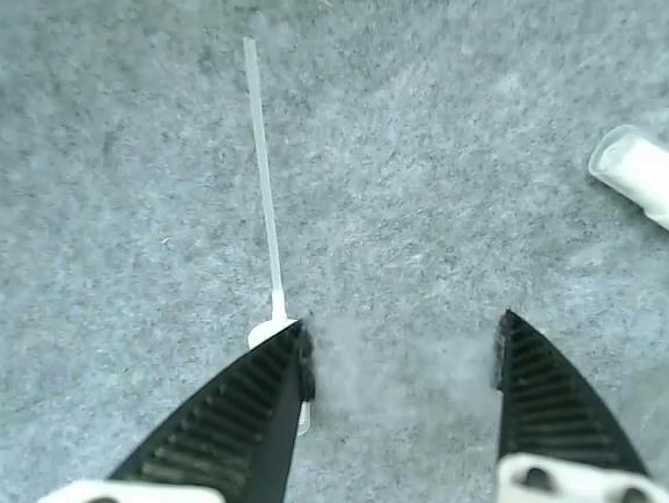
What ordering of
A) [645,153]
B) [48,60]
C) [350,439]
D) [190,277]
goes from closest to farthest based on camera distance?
[645,153] < [48,60] < [190,277] < [350,439]

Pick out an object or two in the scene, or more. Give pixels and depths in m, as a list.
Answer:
- counter [436, 94]: 0.162 m

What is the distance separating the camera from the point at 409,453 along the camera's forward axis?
0.709ft

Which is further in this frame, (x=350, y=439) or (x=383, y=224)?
(x=350, y=439)

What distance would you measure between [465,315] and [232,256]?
88mm

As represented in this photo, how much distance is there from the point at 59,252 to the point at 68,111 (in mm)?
53

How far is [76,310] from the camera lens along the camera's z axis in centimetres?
20.5

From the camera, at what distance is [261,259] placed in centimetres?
18.9

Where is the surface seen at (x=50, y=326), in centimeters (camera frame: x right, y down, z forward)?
(-11.2, 2.9, 20.9)

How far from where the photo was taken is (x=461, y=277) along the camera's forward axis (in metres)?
0.185

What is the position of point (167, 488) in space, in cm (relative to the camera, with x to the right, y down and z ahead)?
(-2.4, 3.5, 7.7)

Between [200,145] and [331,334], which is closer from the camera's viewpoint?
[200,145]

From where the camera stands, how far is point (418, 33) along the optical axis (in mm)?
156

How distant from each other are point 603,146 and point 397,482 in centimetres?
15.5

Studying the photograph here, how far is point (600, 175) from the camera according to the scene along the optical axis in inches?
6.46

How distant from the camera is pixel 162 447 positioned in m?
0.089

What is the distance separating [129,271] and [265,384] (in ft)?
0.354

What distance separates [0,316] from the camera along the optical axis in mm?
209
